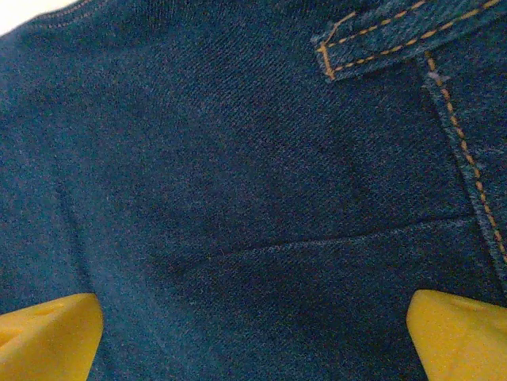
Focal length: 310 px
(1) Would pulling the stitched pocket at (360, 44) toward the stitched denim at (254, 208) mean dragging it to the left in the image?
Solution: Yes
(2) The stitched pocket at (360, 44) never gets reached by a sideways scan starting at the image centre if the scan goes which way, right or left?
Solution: Left
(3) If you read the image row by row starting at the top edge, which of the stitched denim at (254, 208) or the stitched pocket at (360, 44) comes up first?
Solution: The stitched pocket
